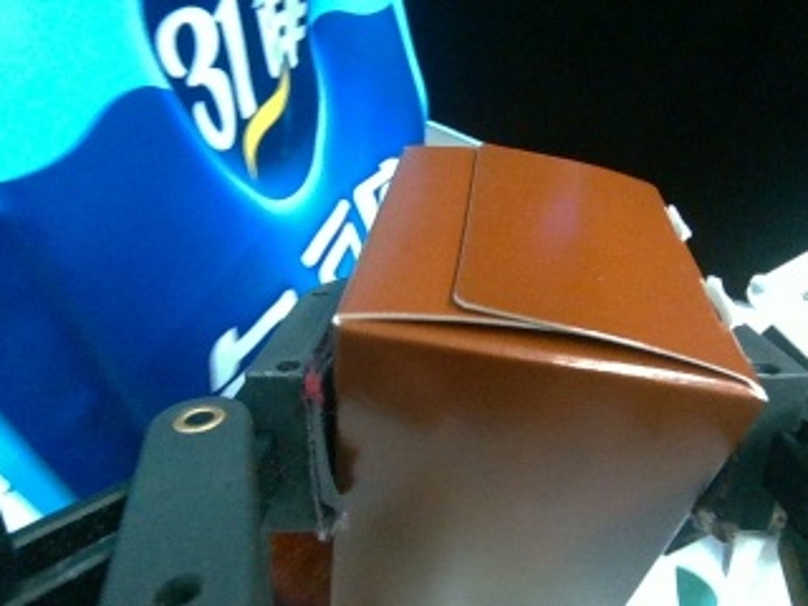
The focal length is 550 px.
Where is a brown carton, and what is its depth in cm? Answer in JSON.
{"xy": [551, 395], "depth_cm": 6.8}
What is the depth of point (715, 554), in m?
0.24
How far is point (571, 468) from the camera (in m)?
0.07
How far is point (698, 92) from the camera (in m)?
0.73
